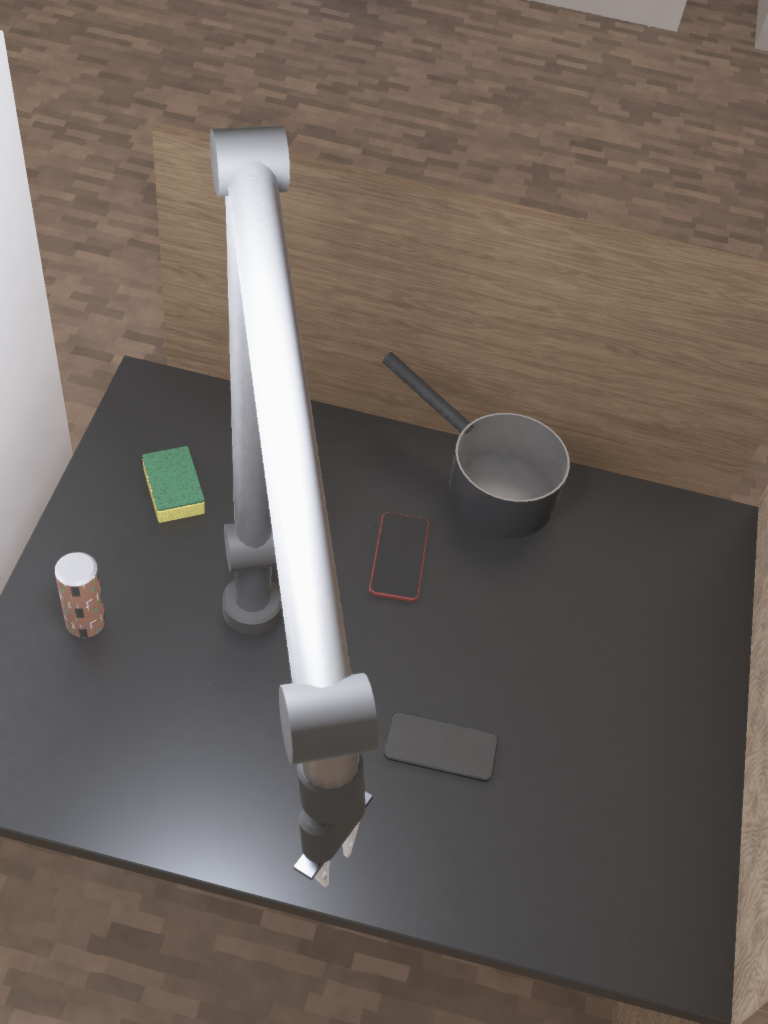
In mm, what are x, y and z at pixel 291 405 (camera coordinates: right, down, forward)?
(-80, -92, 1057)

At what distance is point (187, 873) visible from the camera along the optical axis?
147.5 centimetres

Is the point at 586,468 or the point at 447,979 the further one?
the point at 447,979

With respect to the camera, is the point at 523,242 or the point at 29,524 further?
the point at 29,524

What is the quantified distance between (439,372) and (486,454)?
0.278 m

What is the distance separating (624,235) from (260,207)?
0.857 meters

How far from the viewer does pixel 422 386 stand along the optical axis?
1.847 metres

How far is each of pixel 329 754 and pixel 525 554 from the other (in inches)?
35.56

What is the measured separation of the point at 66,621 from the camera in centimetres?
163.7

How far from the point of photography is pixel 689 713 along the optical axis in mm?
1677

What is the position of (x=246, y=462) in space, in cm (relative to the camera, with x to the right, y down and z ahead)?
(-16.2, -5.8, 144.4)

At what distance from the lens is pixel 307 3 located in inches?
151.86

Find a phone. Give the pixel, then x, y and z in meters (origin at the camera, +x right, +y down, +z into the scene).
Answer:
[399, 557], at (0.023, 0.066, 1.778)

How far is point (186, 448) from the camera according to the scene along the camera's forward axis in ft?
6.001

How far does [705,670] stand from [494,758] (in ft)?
1.135

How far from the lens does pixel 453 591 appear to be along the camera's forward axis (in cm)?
176.1

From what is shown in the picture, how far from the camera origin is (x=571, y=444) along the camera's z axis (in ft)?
7.234

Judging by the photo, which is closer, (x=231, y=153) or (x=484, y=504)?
(x=231, y=153)
